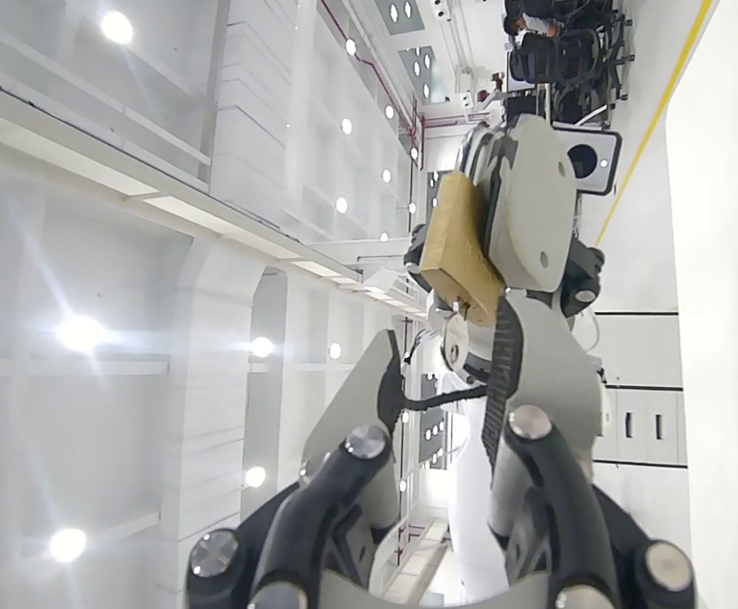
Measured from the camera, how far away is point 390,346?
0.14 meters

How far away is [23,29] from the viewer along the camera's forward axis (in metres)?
3.21

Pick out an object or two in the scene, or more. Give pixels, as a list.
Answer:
- key [458,335]
- brass lock [458,245]

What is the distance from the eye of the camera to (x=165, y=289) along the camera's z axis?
419.4cm

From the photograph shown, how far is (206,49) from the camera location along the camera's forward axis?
4651 mm

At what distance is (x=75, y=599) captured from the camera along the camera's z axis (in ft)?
10.69

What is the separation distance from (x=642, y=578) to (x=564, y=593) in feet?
0.07

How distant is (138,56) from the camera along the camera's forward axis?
13.329 feet

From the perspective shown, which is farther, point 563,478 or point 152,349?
point 152,349

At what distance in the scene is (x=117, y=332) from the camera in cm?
371.1

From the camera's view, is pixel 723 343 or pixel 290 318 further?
pixel 290 318

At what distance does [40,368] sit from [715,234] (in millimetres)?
3982

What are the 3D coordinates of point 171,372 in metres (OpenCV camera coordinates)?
(-1.865, 0.640, 4.109)

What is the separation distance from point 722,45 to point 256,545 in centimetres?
58.7

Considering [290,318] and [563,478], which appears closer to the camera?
[563,478]

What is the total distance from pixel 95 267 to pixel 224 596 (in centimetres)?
421.5

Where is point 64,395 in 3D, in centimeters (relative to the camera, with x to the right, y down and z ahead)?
(-235.9, 69.8, 335.4)

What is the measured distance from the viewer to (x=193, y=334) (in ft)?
13.57
